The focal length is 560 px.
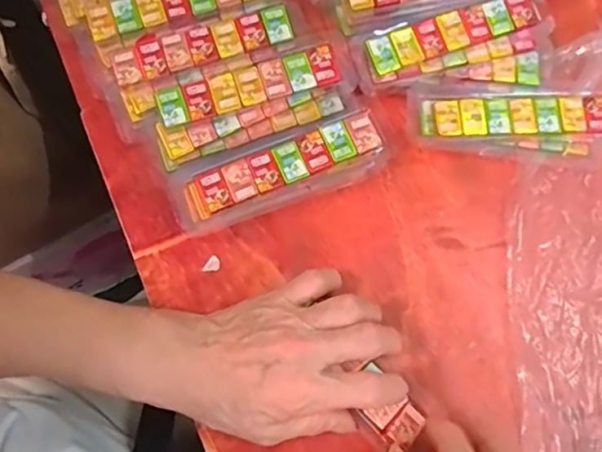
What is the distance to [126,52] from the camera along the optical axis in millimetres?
375

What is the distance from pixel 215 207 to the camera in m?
0.352

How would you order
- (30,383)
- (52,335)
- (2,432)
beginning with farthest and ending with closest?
(30,383) > (2,432) > (52,335)

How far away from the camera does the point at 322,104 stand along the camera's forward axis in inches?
15.10

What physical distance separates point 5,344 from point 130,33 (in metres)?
0.212

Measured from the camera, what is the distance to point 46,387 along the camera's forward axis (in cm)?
43.8

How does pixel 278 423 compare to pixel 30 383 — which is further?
pixel 30 383

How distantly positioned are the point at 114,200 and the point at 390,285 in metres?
0.197

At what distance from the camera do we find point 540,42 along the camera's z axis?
0.406m

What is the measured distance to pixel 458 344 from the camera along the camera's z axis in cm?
37.0

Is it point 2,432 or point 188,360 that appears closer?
point 188,360

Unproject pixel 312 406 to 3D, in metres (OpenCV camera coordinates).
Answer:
(0.006, 0.098, 0.307)

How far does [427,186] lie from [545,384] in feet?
0.495

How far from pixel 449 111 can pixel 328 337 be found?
17.4 centimetres

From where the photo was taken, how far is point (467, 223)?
15.33 inches

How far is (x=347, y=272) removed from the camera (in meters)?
0.378

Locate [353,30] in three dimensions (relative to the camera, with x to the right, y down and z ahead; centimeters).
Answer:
(3.8, -14.0, 40.3)

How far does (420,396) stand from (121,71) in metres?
0.285

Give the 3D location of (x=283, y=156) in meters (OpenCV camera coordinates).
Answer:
(-0.011, -0.044, 0.359)

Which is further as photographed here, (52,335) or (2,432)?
(2,432)

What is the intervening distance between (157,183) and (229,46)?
0.105m

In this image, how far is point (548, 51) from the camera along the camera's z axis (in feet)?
1.352

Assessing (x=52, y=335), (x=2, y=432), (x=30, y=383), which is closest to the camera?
(x=52, y=335)
